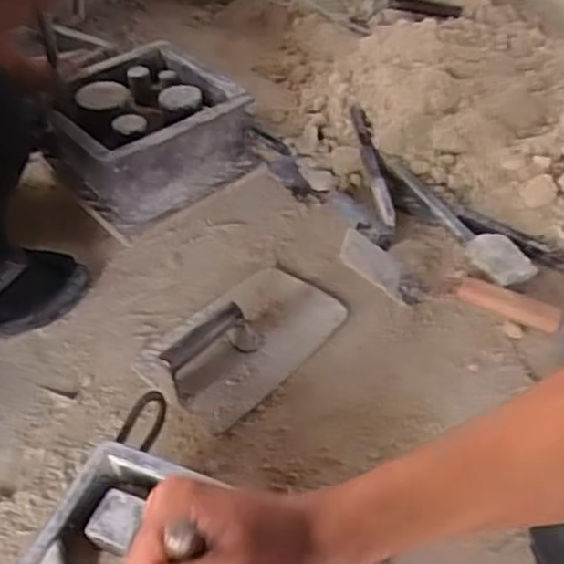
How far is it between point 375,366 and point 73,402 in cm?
33.2

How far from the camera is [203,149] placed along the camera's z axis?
3.208ft

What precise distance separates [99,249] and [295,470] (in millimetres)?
410

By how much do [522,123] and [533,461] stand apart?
83.6 cm

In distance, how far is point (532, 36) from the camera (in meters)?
1.286

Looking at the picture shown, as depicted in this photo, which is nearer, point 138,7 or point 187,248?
point 187,248

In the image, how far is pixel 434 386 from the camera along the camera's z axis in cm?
77.6

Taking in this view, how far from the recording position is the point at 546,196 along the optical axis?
3.269 ft

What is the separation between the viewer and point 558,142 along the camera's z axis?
106.9cm

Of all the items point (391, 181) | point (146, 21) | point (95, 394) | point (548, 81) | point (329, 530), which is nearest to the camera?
point (329, 530)

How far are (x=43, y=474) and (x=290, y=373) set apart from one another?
10.82 inches

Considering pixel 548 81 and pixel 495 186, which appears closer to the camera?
pixel 495 186

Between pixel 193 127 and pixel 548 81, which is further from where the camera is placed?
pixel 548 81

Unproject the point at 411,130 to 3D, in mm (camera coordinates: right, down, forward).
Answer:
(189, -222, 1036)

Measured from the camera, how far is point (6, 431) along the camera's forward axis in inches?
29.25

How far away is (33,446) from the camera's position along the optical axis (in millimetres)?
727

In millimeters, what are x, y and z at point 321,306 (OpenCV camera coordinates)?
(47, 29, 840)

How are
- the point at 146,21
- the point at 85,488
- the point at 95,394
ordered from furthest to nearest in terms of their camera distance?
1. the point at 146,21
2. the point at 95,394
3. the point at 85,488

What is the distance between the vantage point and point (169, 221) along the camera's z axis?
0.951 m

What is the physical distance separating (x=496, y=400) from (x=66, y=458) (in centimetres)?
45.9

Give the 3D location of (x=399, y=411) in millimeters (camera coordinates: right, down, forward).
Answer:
(123, 135, 747)

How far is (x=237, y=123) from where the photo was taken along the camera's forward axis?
3.294 ft

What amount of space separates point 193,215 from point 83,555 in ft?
1.712
